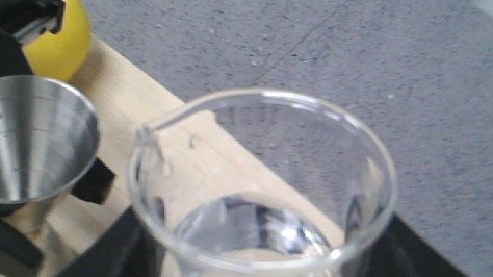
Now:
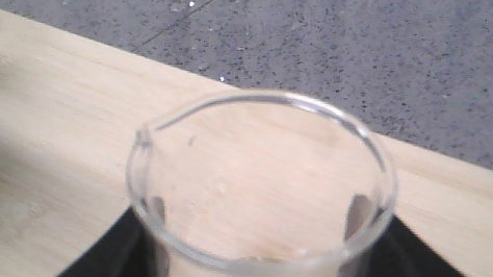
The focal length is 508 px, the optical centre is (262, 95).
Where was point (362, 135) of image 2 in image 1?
moved
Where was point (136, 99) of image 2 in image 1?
hidden
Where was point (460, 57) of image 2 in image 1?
[476, 175]
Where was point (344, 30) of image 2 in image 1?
[391, 121]
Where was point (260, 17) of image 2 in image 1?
[324, 88]
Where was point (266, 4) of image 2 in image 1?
[330, 71]
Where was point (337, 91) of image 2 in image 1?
hidden
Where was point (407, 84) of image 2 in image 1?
[431, 199]
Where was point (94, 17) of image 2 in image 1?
[187, 59]
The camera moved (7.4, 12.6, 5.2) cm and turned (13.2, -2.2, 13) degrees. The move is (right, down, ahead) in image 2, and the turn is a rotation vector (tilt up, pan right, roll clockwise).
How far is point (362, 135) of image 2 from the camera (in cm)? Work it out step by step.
In image 1: it moved, so can't triangulate
Depth ≈ 11.3 cm
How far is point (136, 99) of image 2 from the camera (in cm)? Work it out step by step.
In image 1: hidden, so can't triangulate
Depth ≈ 23.2 cm
